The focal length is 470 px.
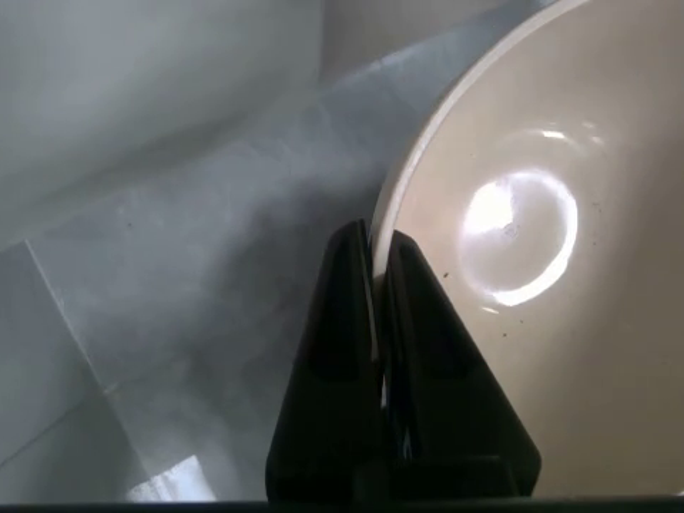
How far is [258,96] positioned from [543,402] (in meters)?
0.36

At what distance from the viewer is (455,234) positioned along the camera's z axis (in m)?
0.16

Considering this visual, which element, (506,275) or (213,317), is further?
(213,317)

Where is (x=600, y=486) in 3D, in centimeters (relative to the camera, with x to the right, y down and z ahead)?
(7.8, 7.0, 13.9)

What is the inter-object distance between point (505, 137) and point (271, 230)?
0.50 metres

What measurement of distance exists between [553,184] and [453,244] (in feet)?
0.14

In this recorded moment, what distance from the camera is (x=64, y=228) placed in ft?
1.93

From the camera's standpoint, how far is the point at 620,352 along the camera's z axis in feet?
0.55

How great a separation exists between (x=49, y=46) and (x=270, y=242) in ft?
1.44

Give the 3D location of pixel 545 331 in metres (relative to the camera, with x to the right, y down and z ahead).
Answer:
(0.077, 0.029, 0.176)

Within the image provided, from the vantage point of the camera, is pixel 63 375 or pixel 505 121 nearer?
pixel 505 121

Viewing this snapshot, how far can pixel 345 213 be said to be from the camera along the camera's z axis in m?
0.64

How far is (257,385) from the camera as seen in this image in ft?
2.13

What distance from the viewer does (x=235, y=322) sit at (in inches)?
25.06

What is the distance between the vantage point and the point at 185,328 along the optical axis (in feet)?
2.06

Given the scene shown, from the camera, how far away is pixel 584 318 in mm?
175

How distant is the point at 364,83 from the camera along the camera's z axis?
618 mm

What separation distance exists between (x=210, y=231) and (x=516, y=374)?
0.51 m

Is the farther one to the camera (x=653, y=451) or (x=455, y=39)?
(x=455, y=39)

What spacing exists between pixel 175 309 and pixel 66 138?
357 millimetres

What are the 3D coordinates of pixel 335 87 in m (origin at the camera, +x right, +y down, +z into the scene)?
(-0.009, -0.223, 0.614)
